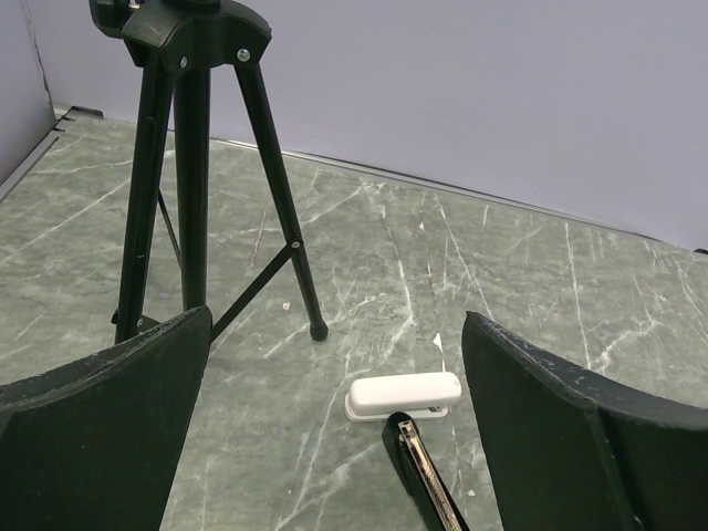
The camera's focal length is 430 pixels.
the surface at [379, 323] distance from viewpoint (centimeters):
49.4
